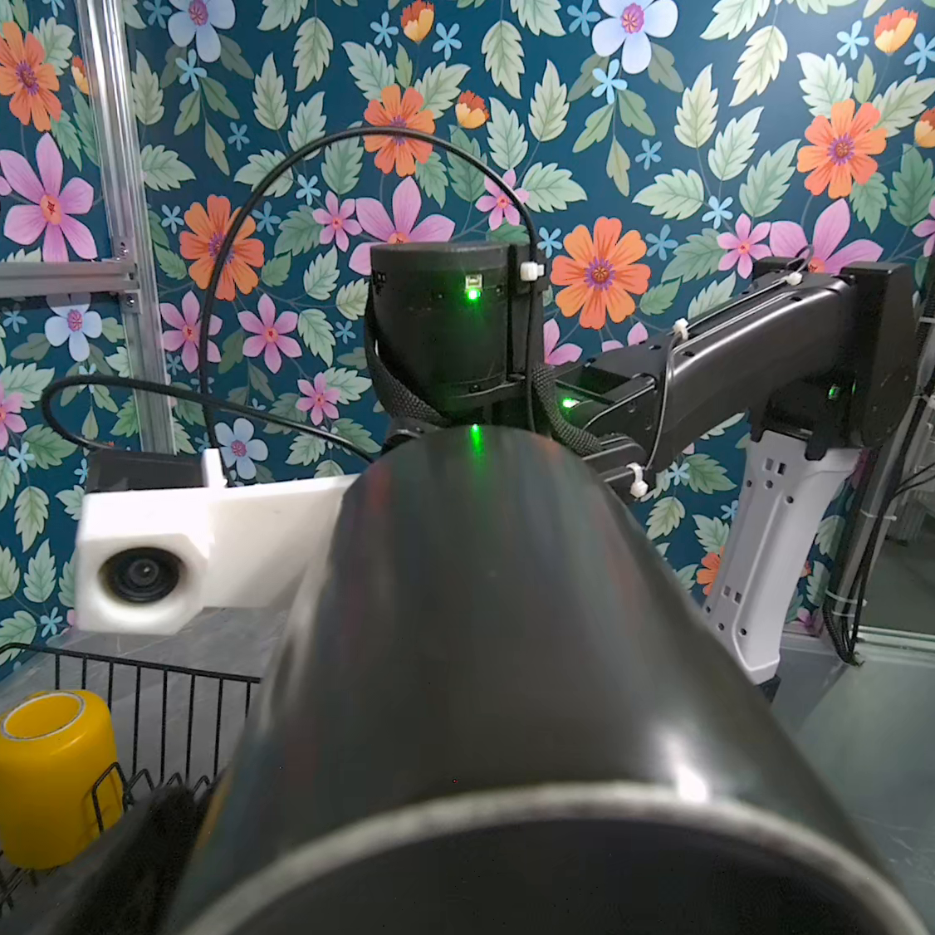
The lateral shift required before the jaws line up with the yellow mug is 29 centimeters left.
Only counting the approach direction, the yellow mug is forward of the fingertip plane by 22 centimeters.
